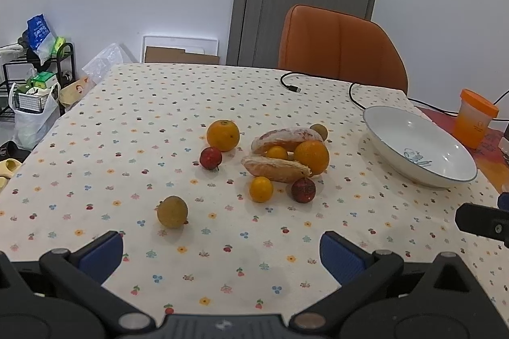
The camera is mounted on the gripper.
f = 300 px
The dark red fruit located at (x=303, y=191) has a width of 0.026 meters.
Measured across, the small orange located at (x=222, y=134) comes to 0.038 meters.
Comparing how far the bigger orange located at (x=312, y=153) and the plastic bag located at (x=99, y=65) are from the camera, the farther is the plastic bag.
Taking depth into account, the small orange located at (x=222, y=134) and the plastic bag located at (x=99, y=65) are 1.488 meters apart.
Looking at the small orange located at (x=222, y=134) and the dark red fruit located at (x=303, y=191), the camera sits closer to the dark red fruit.
